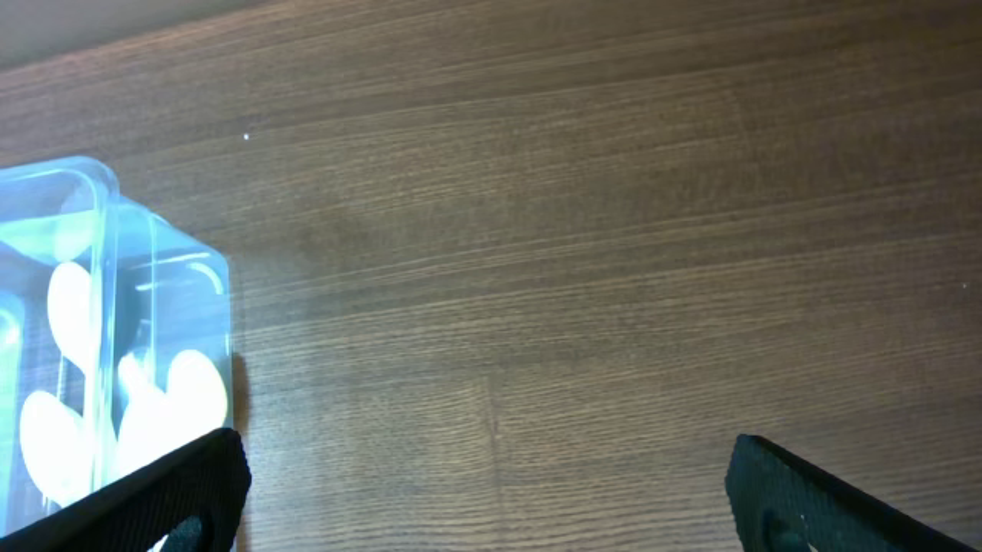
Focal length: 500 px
Could you tell me how far to the left or right the container at (114,284) is from the fingers? (Unit: centimeters)

Should be 22.2 cm left.

Robot, how far forward along the gripper's pointing direction is the container at (114,284) from your fingertips? (Unit: centimeters)

Close to 19.0 cm.

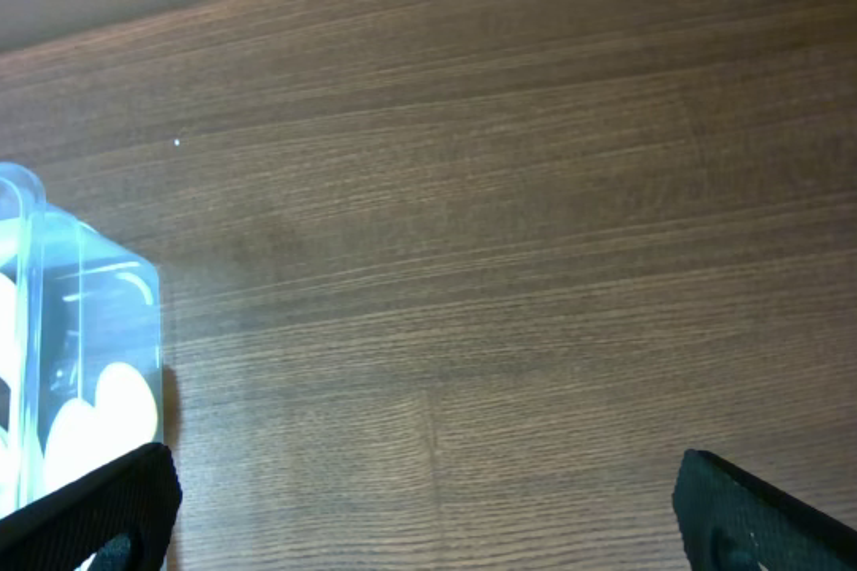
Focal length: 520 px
Could you tell me how far to the left or right the container at (23,381) is from the fingers? (Unit: centimeters)

Should be 15.0 cm left.

Robot, how far forward along the gripper's pointing direction is the container at (23,381) from your fingertips? (Unit: centimeters)

Close to 8.4 cm.

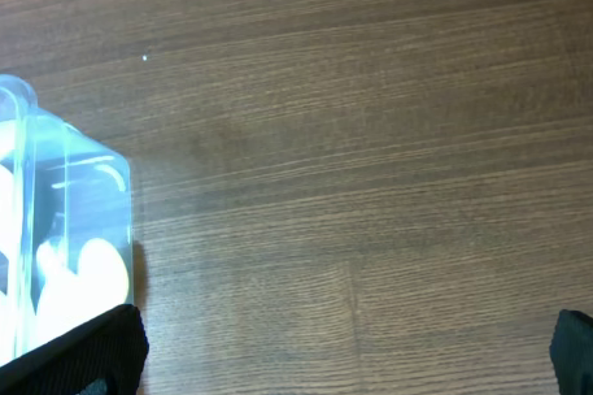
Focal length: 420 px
Could you tell me how far to the left or right the container at (33,182) is from the fingers? (Unit: centimeters)

Should be 20.9 cm left.

Robot, how far forward along the gripper's pointing direction is the container at (33,182) from your fingertips? (Unit: centimeters)

Close to 17.4 cm.

